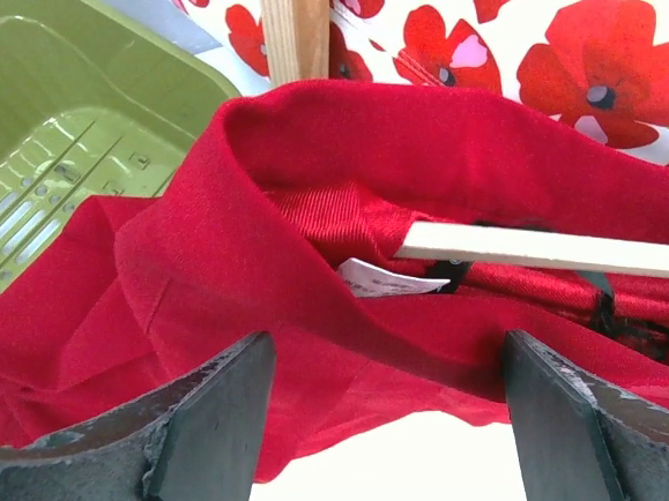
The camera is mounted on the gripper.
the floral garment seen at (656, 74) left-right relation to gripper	Right.
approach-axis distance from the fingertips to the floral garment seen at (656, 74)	2.6 inches.
